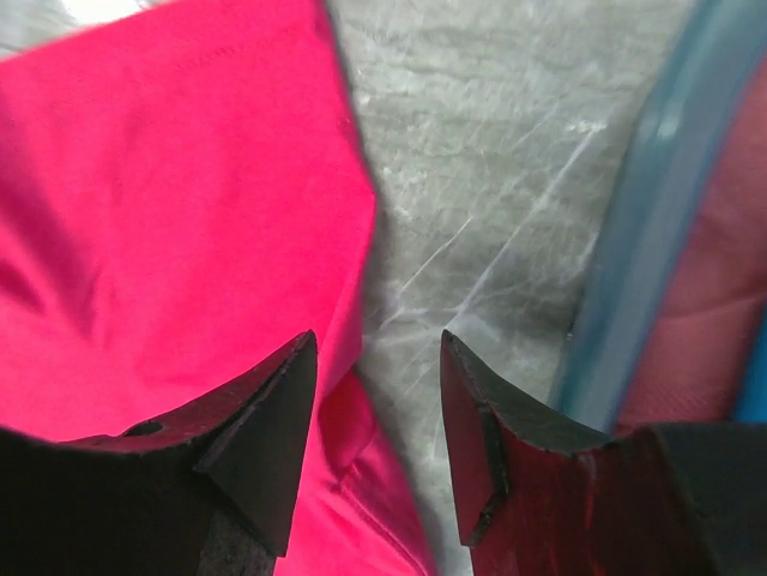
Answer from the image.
tool tip to the cloth @ x=187, y=203, distance please
Report lengths in m.
Answer: The fingertips are 0.102 m from the cloth @ x=187, y=203.
